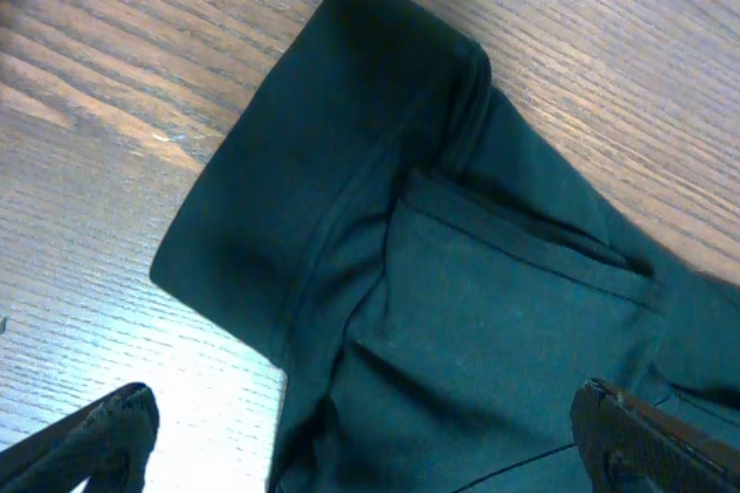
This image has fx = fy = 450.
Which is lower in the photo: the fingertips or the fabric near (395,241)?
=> The fingertips
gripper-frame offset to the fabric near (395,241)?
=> Right 1.5 cm; down 2.4 cm; forward 13.3 cm
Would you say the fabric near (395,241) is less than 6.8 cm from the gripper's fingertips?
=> No
